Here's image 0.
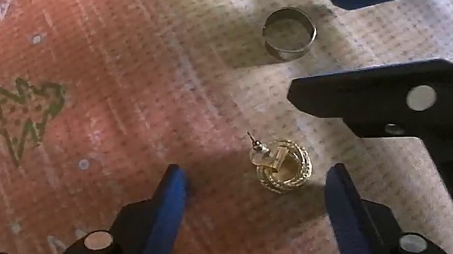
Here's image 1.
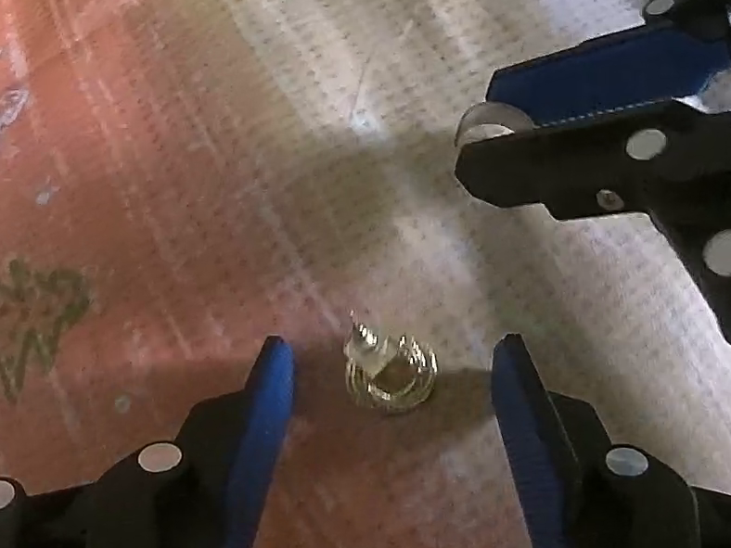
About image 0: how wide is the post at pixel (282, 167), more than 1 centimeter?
yes
